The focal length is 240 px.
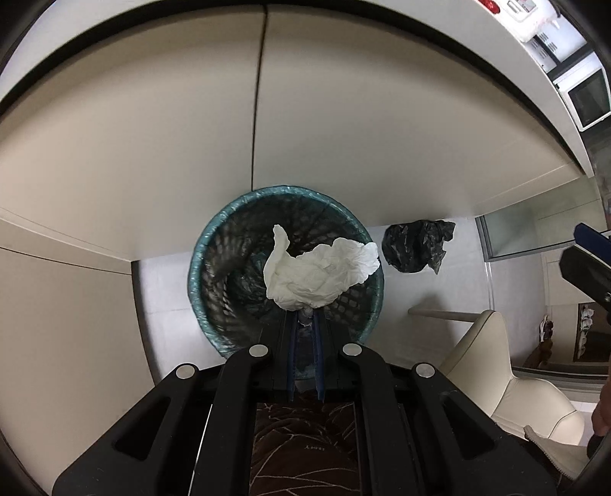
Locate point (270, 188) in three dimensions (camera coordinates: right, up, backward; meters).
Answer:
(-0.048, 0.090, -0.332)

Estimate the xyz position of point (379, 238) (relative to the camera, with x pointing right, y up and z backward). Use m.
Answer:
(0.311, 0.051, -0.925)

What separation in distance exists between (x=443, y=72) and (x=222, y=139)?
0.693ft

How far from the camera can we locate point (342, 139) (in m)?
0.236

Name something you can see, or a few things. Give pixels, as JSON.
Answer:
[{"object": "microwave oven", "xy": [588, 99]}, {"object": "cream upholstered chair", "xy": [508, 377]}]

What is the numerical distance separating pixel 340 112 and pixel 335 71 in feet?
0.179

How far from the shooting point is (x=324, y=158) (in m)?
0.276

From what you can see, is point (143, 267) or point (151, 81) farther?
point (143, 267)

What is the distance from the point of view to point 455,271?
1004 millimetres

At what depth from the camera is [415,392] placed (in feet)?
0.188

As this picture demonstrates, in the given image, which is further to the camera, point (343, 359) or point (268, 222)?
point (268, 222)

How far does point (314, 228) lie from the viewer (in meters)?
0.422

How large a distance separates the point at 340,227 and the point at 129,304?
2.203 ft

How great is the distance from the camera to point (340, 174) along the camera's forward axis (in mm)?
332

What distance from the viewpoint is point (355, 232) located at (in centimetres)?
36.2

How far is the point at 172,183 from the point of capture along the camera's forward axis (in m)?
0.253

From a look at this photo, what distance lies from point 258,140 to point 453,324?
1.188m

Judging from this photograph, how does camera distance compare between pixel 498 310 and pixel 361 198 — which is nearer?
pixel 361 198
